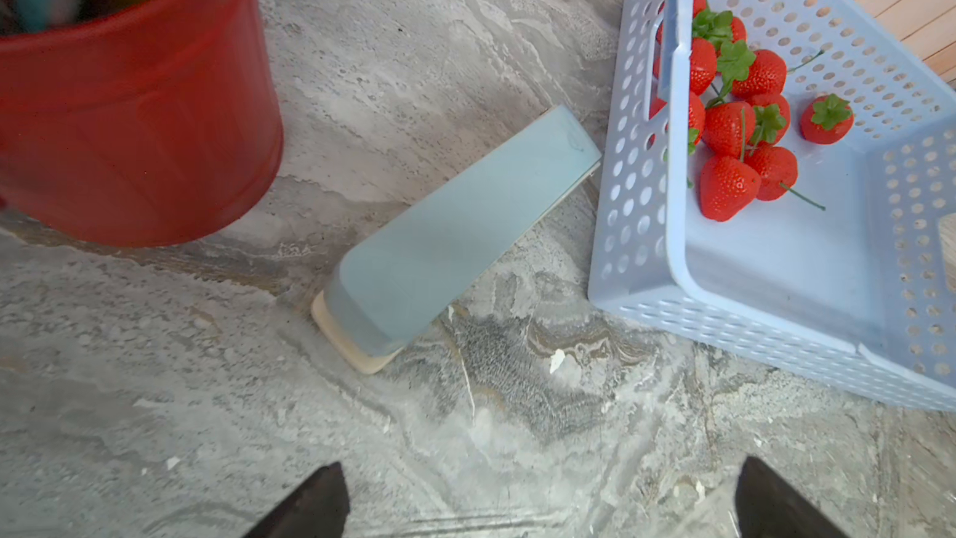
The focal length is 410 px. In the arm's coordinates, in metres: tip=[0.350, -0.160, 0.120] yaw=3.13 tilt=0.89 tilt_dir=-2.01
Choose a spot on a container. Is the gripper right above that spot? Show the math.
Container: at (863, 294)
Spot straight below the gripper: (433, 435)
Offset right in the image ≈ 0.365 m
Offset up in the image ≈ 0.089 m
Image right, in the arm's axes = (cos(yaw), sin(yaw)) = (cos(3.13), sin(3.13)) = (-1.000, 0.012)
Image up, in the arm's axes = (-sin(yaw), cos(yaw)) = (-0.012, -1.000)
Move = offset right × image right + offset up × image up = 0.365 × (-1.000, 0.012) + 0.089 × (-0.012, -1.000) = (-0.366, -0.085) m
New position = tip + move = (0.350, -0.160) + (-0.366, -0.085) = (-0.016, -0.245) m
Length of the move = √((-0.366)² + (-0.085)²) = 0.376 m
Lined up (within 0.02 m)? 0.376 ≥ 0.02, so no
